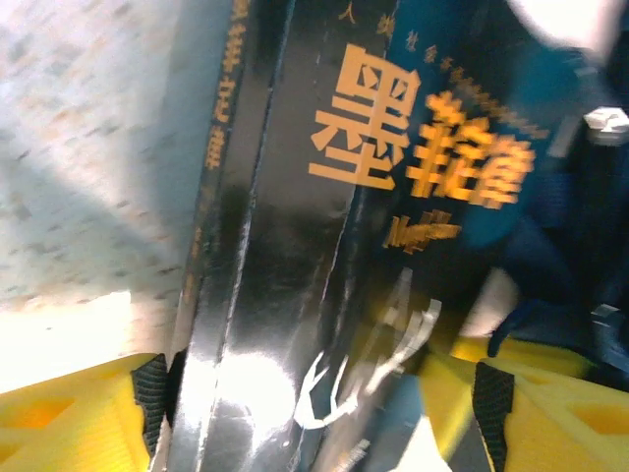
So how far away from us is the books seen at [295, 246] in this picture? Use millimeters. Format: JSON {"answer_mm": 87}
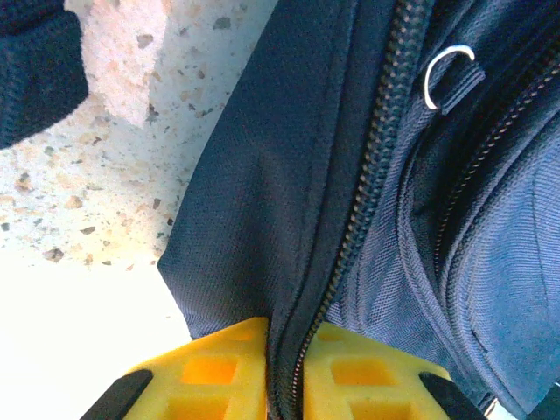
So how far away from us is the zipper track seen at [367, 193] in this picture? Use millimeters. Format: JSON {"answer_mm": 56}
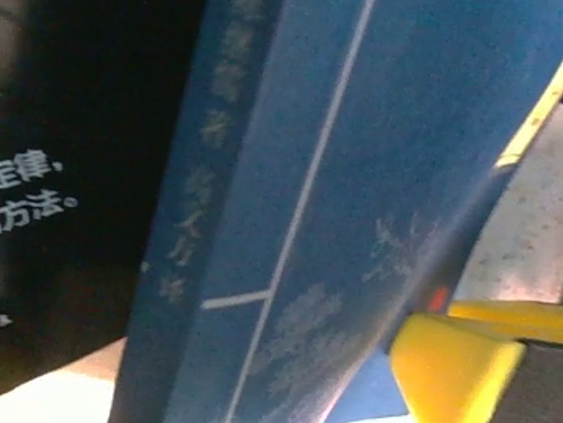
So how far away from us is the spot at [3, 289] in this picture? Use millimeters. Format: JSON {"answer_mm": 87}
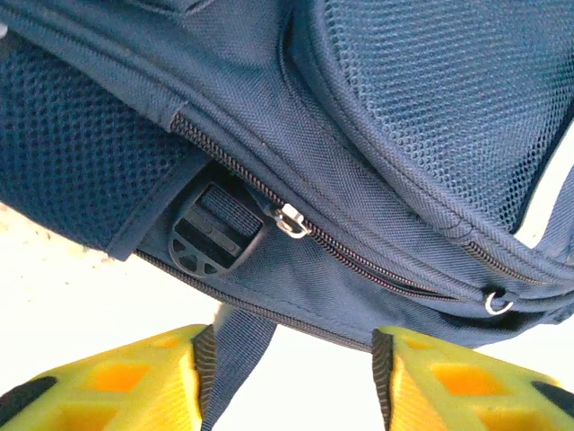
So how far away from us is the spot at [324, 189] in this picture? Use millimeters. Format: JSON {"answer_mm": 106}
